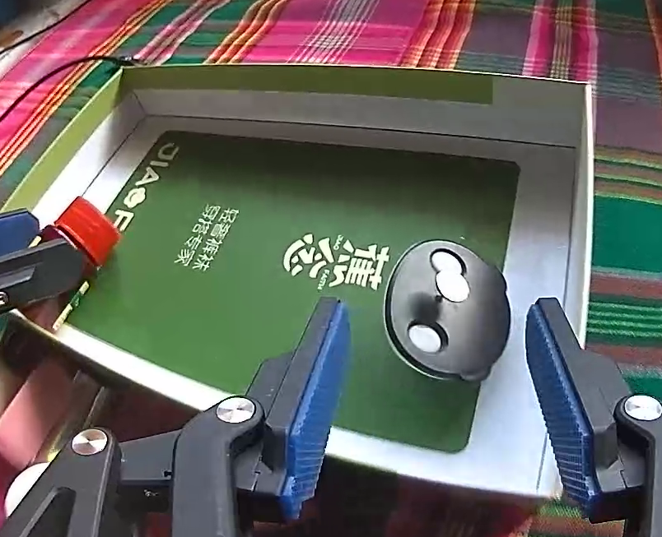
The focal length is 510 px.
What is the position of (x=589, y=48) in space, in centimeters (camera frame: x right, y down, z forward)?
(13.8, -11.8, 22.9)

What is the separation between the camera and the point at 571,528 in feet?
0.391

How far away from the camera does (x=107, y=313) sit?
0.199 m

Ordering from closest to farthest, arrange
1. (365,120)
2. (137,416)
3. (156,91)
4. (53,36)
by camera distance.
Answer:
1. (137,416)
2. (365,120)
3. (156,91)
4. (53,36)

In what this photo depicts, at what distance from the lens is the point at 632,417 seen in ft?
0.234

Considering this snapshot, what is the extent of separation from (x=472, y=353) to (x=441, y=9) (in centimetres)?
22.9

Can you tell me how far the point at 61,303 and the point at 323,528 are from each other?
130 mm

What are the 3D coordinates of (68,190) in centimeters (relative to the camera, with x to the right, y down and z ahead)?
(-13.9, -3.4, 23.8)

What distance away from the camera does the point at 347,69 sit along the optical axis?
20.0cm

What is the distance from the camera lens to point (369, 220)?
0.638ft

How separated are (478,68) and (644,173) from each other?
4.13 inches

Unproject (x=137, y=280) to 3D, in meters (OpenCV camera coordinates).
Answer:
(-0.083, 0.007, 0.206)

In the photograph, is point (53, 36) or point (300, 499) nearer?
point (300, 499)

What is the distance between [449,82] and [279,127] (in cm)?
9.1

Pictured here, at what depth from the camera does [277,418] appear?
0.084 meters

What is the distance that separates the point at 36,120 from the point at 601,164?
365mm

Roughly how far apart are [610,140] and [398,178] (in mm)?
96

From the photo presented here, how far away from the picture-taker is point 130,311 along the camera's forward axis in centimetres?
19.7

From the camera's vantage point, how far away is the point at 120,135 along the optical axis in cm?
26.3

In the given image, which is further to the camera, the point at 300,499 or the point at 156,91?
the point at 156,91

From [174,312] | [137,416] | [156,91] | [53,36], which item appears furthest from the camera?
[53,36]

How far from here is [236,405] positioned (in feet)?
0.289
